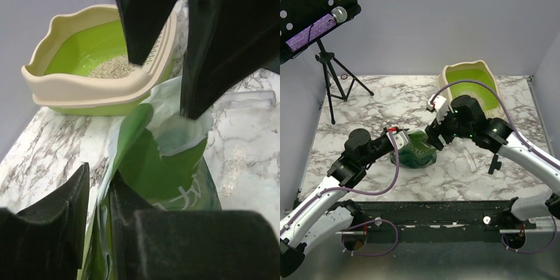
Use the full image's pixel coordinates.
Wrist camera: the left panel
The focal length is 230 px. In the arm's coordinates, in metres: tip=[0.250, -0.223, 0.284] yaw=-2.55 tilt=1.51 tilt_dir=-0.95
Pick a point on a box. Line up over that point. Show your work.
Box: pixel (90, 90)
Going straight down, the gripper lands at: (186, 248)
Offset right in the picture ≈ -0.111 m
Offset up in the picture ≈ 0.290 m
Picture right, in the arm's axes = (cos(yaw), sin(yaw)) = (cos(-2.55), sin(-2.55)) = (-0.830, -0.558)
Picture up, in the arm's axes = (-sin(yaw), cos(yaw)) = (0.558, -0.830)
Move = offset right · picture right + offset up · picture up = -0.111 · (-0.830, -0.558) + 0.290 · (0.558, -0.830) = (0.254, -0.179) m
New position = tip + move = (0.250, -0.223) + (0.254, -0.179) = (0.504, -0.402) m
Distance to move = √(0.254² + (-0.179)²) = 0.311 m
Lined up to begin with (within 0.02 m)? 0.311 ≥ 0.02, so no
